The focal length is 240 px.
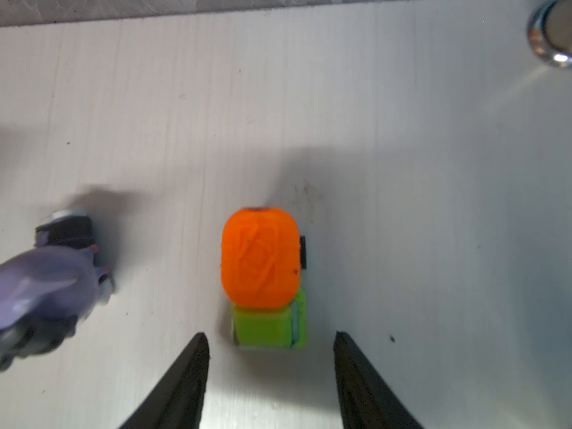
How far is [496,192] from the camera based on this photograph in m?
0.105

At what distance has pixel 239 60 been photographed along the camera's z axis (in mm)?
117

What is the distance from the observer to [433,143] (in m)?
0.108

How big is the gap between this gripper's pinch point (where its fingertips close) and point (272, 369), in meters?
0.015

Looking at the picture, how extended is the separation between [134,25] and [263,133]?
0.092 metres

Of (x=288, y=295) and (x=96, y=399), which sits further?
(x=96, y=399)

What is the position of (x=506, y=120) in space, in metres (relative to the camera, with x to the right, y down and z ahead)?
(0.093, -0.038, 0.108)

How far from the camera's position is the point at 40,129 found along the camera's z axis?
11.9 cm

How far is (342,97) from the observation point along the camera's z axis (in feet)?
0.369

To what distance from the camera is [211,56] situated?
0.387ft

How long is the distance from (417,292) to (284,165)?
0.247 ft

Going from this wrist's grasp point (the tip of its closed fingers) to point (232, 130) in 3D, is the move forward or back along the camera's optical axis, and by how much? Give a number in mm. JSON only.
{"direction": "forward", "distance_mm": 18}

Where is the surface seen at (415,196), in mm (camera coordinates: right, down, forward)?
(55, -7, 107)

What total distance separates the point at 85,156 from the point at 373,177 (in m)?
0.142

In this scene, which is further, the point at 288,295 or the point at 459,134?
the point at 459,134

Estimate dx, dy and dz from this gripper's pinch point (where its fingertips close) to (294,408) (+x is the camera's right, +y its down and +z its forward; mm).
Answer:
(8, 26, 6)

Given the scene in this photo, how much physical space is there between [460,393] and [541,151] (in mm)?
97

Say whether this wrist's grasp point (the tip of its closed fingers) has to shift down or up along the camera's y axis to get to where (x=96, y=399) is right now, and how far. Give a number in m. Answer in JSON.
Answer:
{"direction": "down", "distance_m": 0.030}

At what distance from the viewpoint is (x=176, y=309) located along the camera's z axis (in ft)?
0.353

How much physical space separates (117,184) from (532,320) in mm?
187

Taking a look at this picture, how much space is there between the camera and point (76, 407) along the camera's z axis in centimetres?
10.6

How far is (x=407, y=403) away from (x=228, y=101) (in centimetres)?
14.4

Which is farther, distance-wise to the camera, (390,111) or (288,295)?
(390,111)

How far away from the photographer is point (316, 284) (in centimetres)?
10.5

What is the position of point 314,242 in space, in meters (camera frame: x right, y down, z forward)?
(0.012, 0.011, 0.107)
